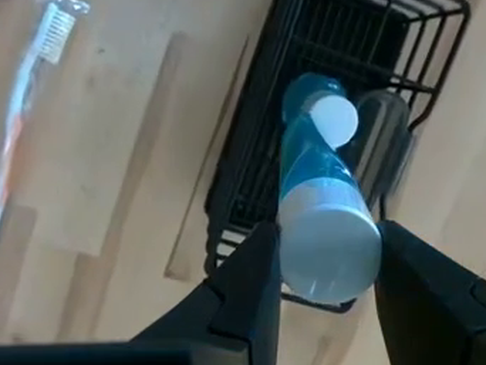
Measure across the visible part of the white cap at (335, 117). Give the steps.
Actual size ≈ 2.2 cm
Edges: (321, 96), (350, 139)
Apparent size = √((350 − 321)² + (139 − 96)²) = 52 px
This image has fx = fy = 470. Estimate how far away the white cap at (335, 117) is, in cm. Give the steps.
Depth = focal length × actual size ÷ apparent size = 470 × 2.2 ÷ 52 = 19.9 cm
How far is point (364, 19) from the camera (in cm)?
28.4
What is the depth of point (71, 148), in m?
0.288
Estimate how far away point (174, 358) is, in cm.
3.4
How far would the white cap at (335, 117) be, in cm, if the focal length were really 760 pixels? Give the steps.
Depth = focal length × actual size ÷ apparent size = 760 × 2.2 ÷ 52 = 32.2 cm
